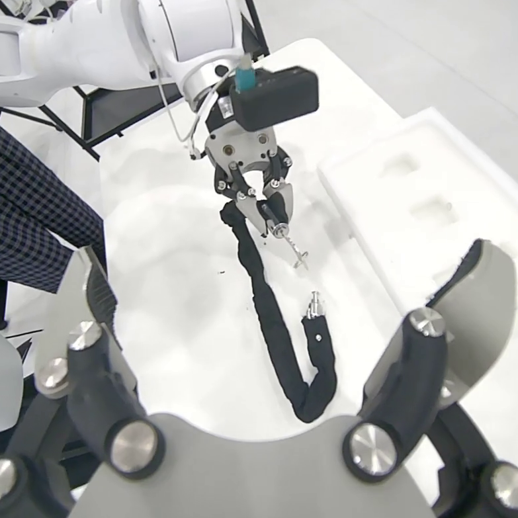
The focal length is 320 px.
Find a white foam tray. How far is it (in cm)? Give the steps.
Location: (414, 195)
Edges: (372, 266), (513, 181)
Apparent size = √((513 − 372)² + (266 − 181)²) = 165 px
Physical size ≈ 21.2 cm
Depth = focal length × physical size ÷ apparent size = 320 × 21.2 ÷ 165 = 41.1 cm
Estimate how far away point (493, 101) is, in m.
1.218
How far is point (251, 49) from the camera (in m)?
1.095
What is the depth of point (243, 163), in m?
0.333
